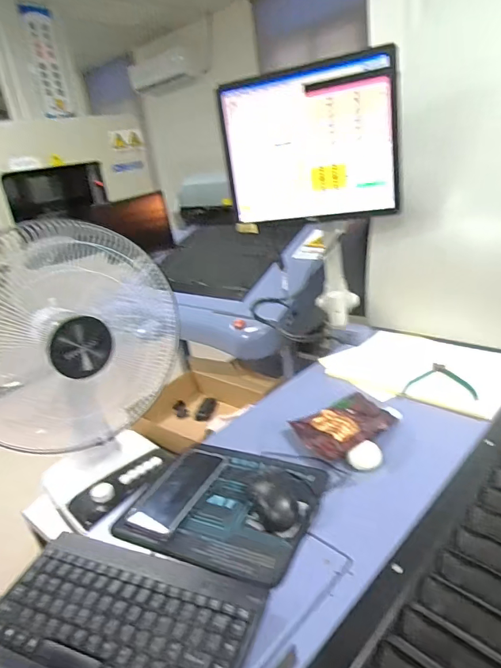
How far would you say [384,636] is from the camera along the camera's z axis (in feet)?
1.409

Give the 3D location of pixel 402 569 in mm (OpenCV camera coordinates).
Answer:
(170, 263, 496)

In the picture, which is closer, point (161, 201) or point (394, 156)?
point (394, 156)

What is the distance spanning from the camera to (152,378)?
1.060 metres

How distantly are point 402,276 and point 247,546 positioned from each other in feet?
2.371

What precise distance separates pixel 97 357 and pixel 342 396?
19.55 inches

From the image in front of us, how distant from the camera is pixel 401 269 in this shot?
1.030 meters

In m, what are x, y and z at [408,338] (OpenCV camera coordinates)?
(0.357, 0.011, 1.002)

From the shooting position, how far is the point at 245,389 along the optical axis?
160.5 cm

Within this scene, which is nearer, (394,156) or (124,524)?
(124,524)

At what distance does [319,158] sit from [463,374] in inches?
20.33

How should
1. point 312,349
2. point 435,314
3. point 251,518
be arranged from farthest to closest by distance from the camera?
1. point 312,349
2. point 435,314
3. point 251,518

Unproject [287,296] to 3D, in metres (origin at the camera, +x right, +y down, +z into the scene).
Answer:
(0.143, -0.145, 1.707)

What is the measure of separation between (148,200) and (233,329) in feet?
3.541

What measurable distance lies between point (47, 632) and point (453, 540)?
0.455m

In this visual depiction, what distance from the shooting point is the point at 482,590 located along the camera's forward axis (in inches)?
18.59

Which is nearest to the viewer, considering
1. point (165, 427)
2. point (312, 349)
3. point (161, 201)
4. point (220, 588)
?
point (220, 588)

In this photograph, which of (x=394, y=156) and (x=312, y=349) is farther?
(x=312, y=349)

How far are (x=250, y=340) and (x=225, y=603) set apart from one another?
4.086ft

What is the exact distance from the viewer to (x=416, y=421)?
73.5cm

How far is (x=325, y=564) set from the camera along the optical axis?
507mm

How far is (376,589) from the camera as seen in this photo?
475 mm

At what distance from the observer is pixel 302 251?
1.836 metres
